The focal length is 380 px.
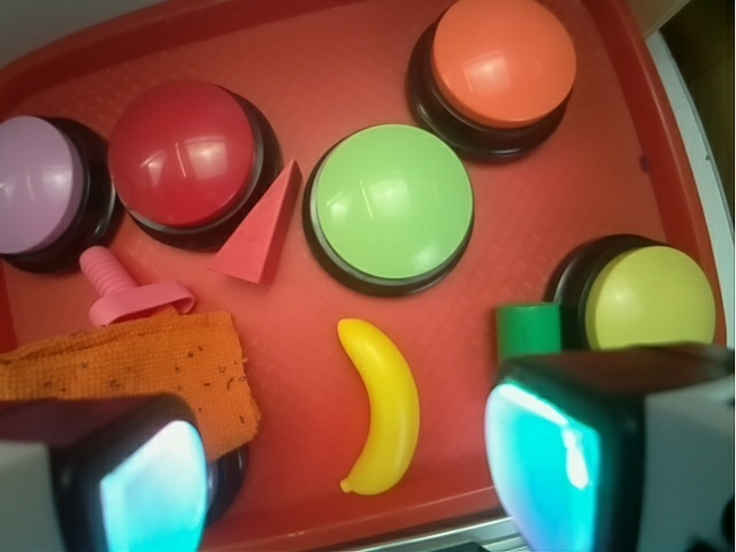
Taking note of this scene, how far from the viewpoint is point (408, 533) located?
19.2 cm

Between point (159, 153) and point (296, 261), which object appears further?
point (296, 261)

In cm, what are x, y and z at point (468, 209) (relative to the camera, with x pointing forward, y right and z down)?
(17.3, 5.4, -3.3)

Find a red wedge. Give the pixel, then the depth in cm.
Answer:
(259, 227), 17.8 cm

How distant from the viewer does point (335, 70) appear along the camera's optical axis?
21.3 centimetres

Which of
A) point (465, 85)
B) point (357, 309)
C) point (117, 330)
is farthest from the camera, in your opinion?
point (357, 309)

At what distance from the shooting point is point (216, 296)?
0.675 feet

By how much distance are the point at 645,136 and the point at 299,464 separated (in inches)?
10.75

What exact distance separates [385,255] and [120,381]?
121 mm

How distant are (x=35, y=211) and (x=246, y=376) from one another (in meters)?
0.135

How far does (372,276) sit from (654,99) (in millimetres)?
199

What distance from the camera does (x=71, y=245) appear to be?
7.43 inches

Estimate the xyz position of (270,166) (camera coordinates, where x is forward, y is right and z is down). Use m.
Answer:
(0.191, -0.040, -0.058)

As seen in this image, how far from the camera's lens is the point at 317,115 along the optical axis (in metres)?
0.211

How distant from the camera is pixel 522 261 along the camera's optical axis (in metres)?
0.207

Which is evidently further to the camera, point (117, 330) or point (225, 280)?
point (225, 280)

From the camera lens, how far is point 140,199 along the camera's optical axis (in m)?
0.174

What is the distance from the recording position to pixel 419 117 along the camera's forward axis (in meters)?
0.204

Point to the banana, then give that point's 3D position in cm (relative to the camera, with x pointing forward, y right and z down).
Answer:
(384, 404), at (19.1, 1.8, 6.2)
